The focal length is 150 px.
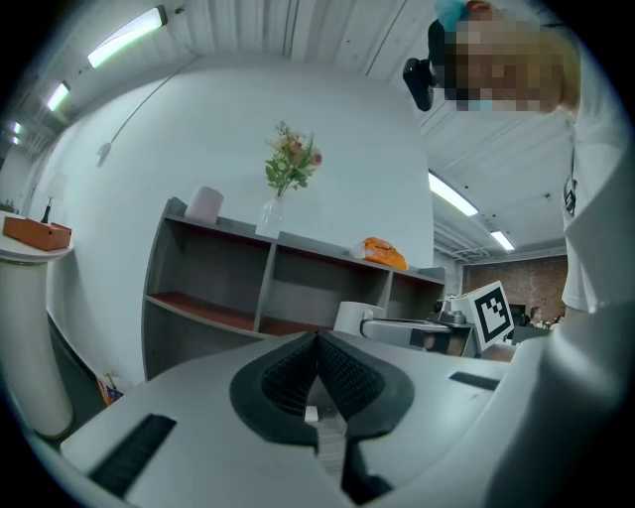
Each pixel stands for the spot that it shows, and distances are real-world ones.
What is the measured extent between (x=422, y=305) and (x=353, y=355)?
1.956 feet

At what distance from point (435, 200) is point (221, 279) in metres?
2.996

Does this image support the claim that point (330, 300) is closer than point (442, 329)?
No

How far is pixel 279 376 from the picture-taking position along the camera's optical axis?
0.202 ft

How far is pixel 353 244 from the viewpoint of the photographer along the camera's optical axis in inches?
20.36

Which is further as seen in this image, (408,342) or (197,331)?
(197,331)

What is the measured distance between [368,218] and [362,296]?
288 millimetres

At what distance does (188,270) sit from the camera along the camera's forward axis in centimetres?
39.0

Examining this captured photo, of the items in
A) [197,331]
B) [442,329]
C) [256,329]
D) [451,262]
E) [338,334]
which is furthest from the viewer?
[451,262]

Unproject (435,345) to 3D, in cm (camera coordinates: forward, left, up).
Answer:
(13.0, -13.4, -10.5)

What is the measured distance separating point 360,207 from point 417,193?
14.31 inches

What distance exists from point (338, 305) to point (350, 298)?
48 millimetres

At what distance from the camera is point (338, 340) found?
0.093 metres

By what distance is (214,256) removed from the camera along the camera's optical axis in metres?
0.414

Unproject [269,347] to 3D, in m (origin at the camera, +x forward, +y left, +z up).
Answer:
(0.078, 0.029, -0.055)

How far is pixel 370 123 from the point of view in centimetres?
65.1

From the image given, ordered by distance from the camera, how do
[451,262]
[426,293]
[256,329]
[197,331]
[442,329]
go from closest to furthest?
1. [442,329]
2. [256,329]
3. [197,331]
4. [426,293]
5. [451,262]

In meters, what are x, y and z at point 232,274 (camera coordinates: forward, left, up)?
(0.420, 0.262, -0.060)

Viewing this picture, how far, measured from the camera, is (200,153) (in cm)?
46.0

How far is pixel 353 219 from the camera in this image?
532 mm

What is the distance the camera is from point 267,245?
1.236 ft

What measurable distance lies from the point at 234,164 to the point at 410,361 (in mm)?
684
